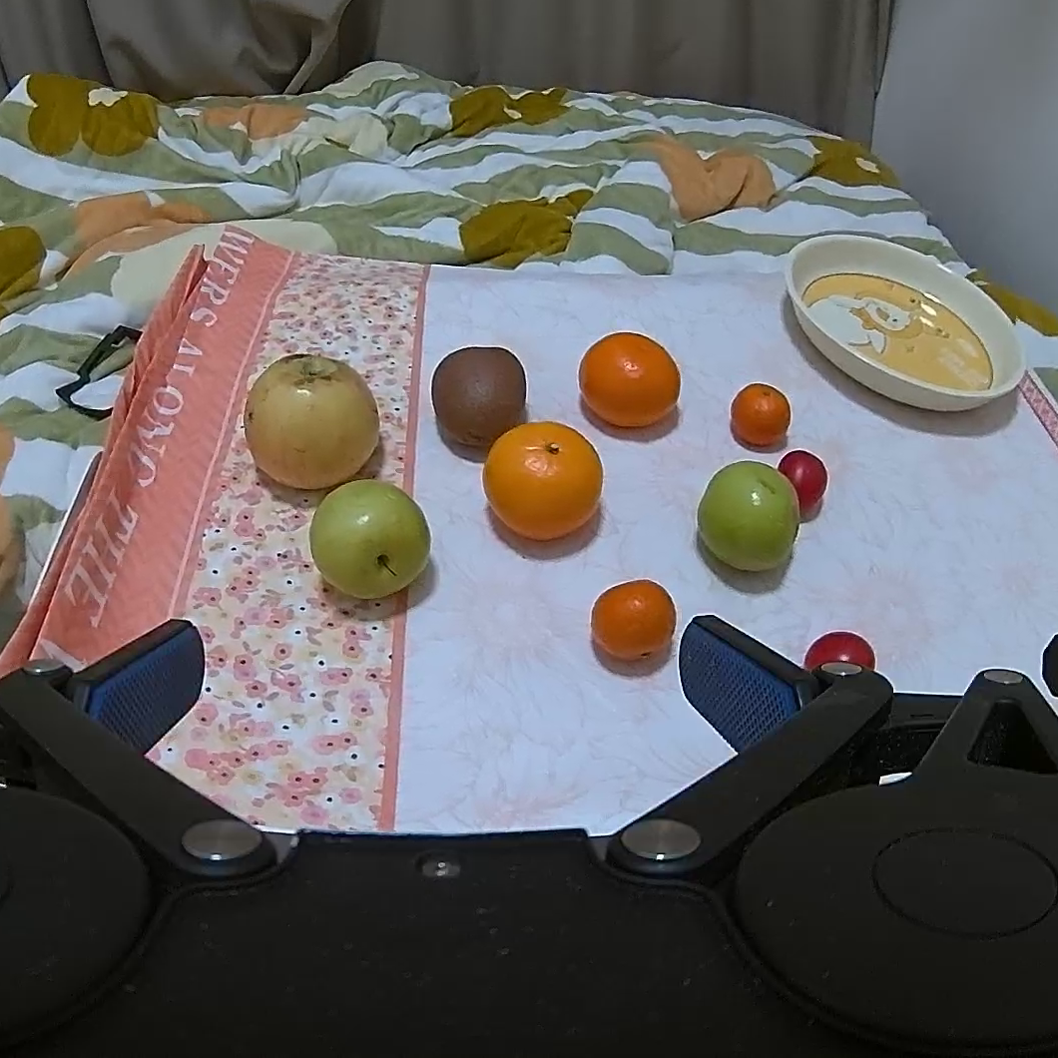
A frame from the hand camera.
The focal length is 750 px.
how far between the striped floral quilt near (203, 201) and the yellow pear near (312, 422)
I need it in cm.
About 77.2 cm.

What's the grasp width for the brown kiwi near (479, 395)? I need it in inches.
Somewhere near 2.0 in.

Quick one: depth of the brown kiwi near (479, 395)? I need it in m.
It's about 0.400 m away.

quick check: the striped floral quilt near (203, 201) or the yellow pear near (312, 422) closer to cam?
That would be the yellow pear.

